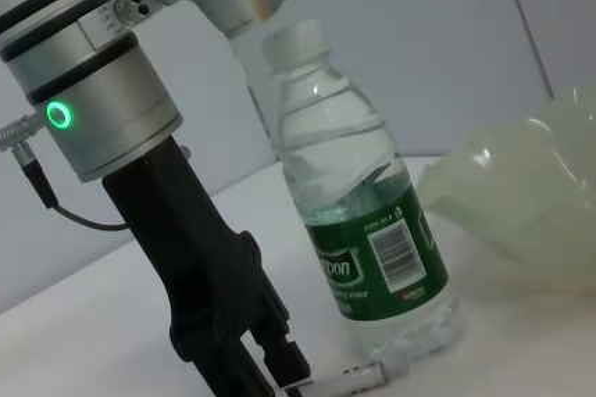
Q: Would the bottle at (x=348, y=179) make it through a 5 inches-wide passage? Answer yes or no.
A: Yes.
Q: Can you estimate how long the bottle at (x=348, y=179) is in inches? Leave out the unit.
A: 6.9
